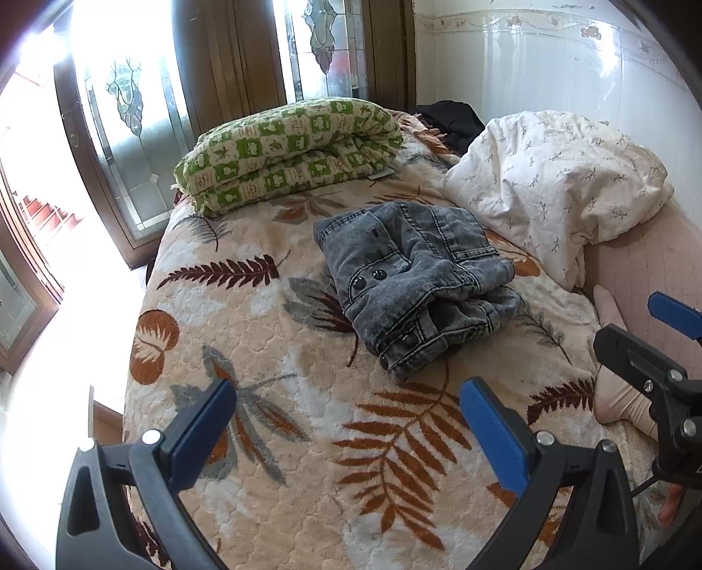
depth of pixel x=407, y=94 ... 94.6 cm
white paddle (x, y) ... white paddle not visible
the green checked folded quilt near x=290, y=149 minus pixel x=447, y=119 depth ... -14.3 cm
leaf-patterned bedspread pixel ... x=272, y=439
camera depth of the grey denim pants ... 22.0 cm
